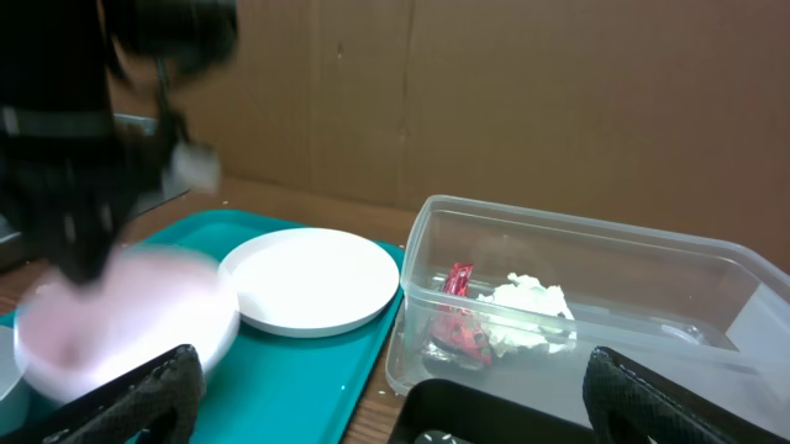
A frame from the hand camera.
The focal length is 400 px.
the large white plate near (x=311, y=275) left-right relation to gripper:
left
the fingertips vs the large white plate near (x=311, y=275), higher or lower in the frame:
lower
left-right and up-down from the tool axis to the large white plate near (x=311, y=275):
left by 0.090 m, then down by 0.166 m
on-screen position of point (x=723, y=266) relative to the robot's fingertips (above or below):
above
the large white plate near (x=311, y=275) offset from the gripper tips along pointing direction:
0.302 m
